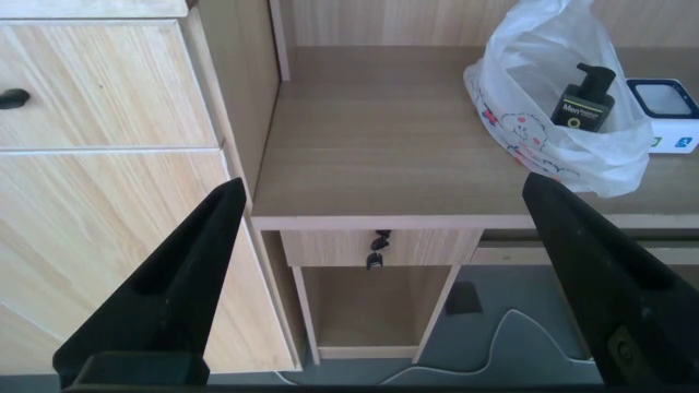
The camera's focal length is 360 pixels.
**Question:** In terms of distance to the camera, which is greater: point (530, 336) or point (496, 62)?
**Answer:** Point (530, 336).

**Question:** Who is nearer to the camera, point (663, 374) or point (332, 269)?
**Answer:** Point (663, 374).

**Question:** Seen from the camera, which is farther off, point (328, 203) or point (394, 371)?
**Answer:** Point (394, 371).

**Question:** Is distance camera to point (498, 97) smaller than 20 cm? Write 1 for yes and 0 for no.
**Answer:** 0

**Question:** Measure the straight-line distance from point (496, 62) to point (332, 269). [centimetres]
**Answer:** 71.5 cm.

